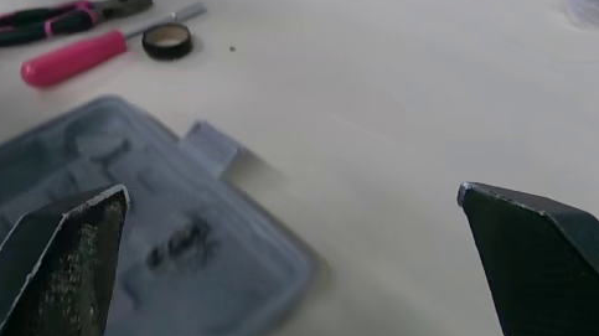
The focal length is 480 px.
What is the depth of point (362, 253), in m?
0.233
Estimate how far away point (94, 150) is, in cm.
30.0
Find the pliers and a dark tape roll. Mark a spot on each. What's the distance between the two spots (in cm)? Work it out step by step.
Pliers: pixel (21, 27), depth ≈ 42.4 cm
Dark tape roll: pixel (168, 41), depth ≈ 40.5 cm
Offset in the image plane ≈ 13.4 cm
Depth offset = 42.4 - 40.5 = 1.9 cm
Distance = sqrt(offset in the image plane^2 + depth offset^2) = sqrt(13.4^2 + 1.9^2) = 13.5 cm
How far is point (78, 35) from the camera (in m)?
0.433
